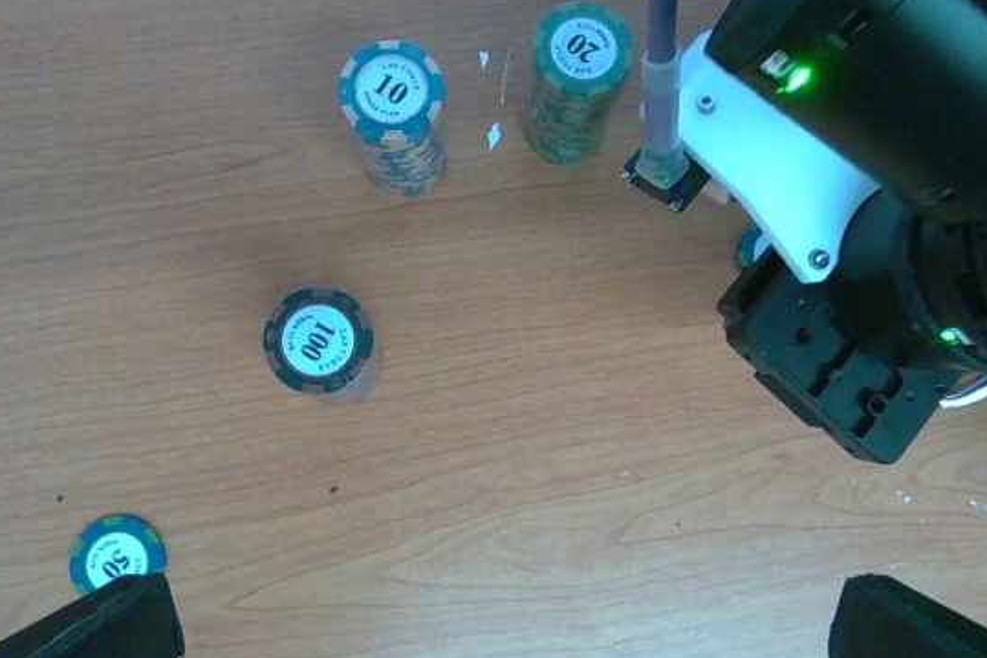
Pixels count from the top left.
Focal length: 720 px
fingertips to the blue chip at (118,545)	27 centimetres
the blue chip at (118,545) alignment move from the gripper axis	17 centimetres left / 13 centimetres down
